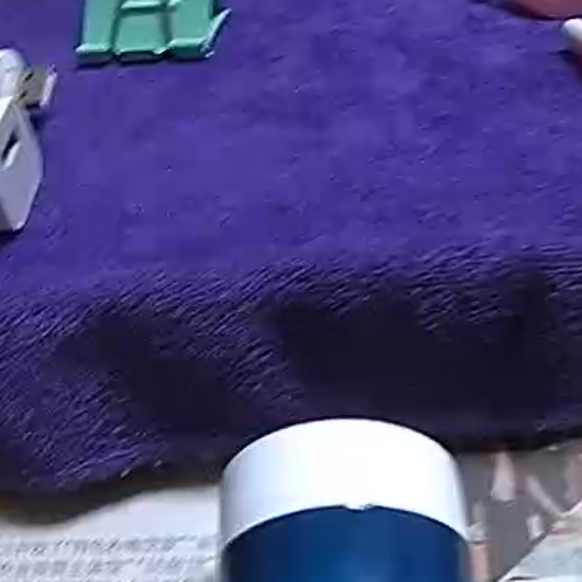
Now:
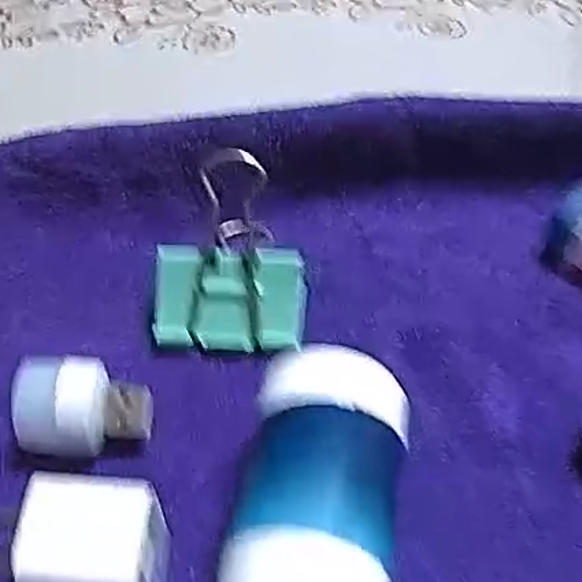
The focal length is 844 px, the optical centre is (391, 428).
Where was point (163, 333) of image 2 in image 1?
[86, 49]
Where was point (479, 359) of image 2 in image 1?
[384, 53]
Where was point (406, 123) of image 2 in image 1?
out of view
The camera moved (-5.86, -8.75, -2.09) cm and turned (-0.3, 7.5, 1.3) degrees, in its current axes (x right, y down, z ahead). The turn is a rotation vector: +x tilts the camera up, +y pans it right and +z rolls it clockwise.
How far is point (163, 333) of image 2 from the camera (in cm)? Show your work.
Match in image 1: (86, 49)
Lens distortion: too large to triangulate
Estimated depth: about 22.9 cm
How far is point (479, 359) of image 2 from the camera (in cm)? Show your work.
Match in image 1: (384, 53)
Lens distortion: too large to triangulate
Estimated depth: about 24.1 cm
